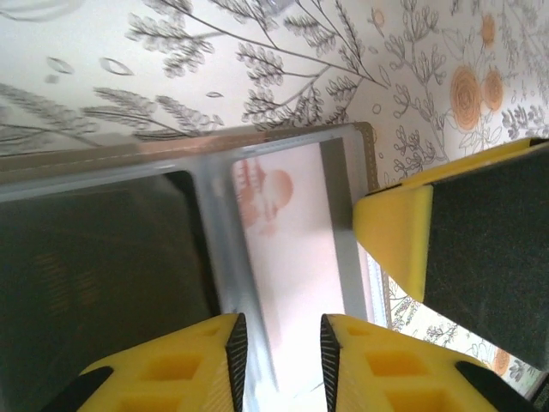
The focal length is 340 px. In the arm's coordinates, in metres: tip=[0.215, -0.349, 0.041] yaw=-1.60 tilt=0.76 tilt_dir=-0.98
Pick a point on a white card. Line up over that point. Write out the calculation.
White card: pixel (297, 257)
Where the gripper would land: (249, 311)
Offset right in the image ≈ 0.020 m
Offset up in the image ≈ 0.016 m
Image right, in the arm's axes = (cos(yaw), sin(yaw)) = (cos(-1.60), sin(-1.60)) = (-0.029, -1.000)
Image up, in the arm's axes = (-sin(yaw), cos(yaw)) = (1.000, -0.029)
Move = offset right · image right + offset up · image up = 0.020 · (-0.029, -1.000) + 0.016 · (1.000, -0.029) = (0.015, -0.020) m
New position = tip + move = (0.215, -0.349) + (0.015, -0.020) = (0.230, -0.369) m
Length of the move = √(0.015² + (-0.020)²) = 0.025 m
Lined up before the move (within 0.02 m)? 0.025 ≥ 0.02, so no
